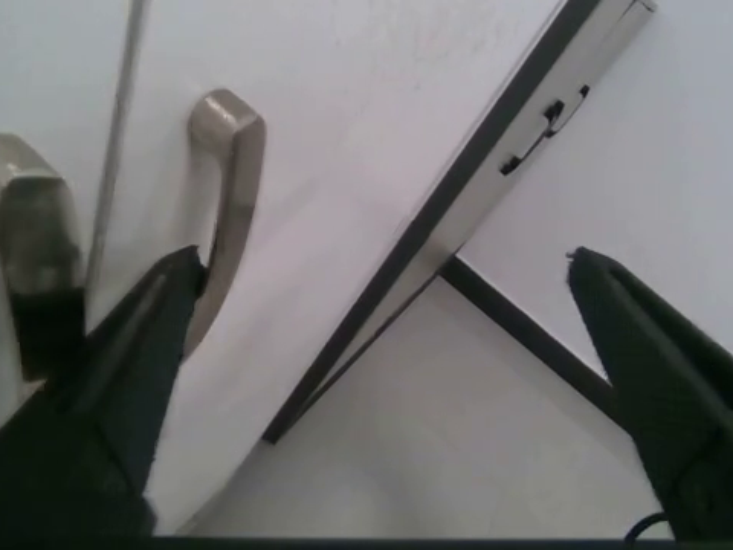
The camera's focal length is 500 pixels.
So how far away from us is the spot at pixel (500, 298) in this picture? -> Around 122.6 centimeters.
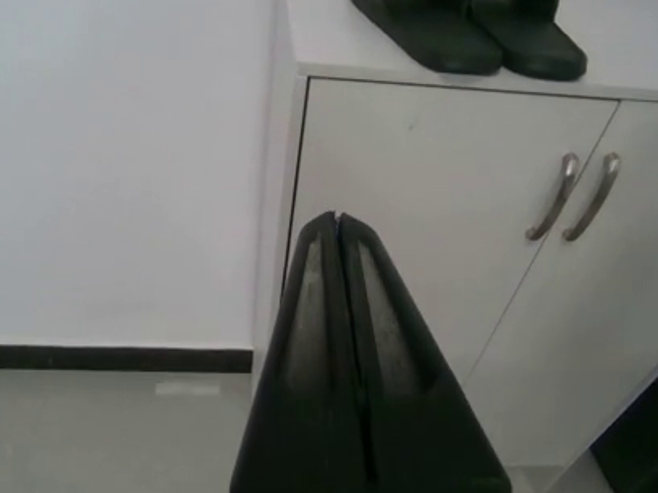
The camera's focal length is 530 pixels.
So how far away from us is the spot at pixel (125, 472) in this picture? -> Around 80.5 centimeters.
